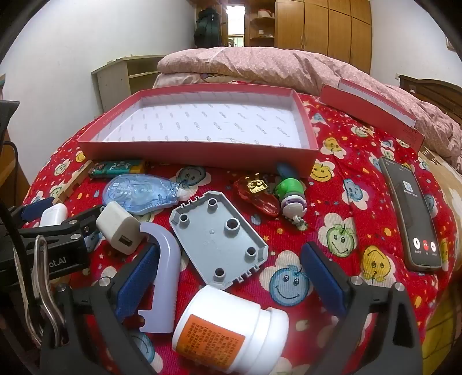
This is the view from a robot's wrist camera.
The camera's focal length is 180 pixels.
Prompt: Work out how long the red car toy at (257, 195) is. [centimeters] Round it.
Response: The true length of the red car toy at (257, 195), not its pixel size, is 4 cm.

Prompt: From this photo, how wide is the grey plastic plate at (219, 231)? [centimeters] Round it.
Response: The real-world width of the grey plastic plate at (219, 231) is close to 5 cm.

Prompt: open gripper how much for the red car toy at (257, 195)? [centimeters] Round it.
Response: The red car toy at (257, 195) is roughly 2 cm across.

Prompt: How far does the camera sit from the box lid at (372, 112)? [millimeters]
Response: The box lid at (372, 112) has a depth from the camera of 262 mm.

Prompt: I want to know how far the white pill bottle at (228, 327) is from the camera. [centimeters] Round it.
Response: From the viewpoint of this photo, the white pill bottle at (228, 327) is 5 cm away.

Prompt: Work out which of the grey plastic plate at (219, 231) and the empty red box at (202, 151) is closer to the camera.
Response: Of the grey plastic plate at (219, 231) and the empty red box at (202, 151), the lower depth value goes to the grey plastic plate.

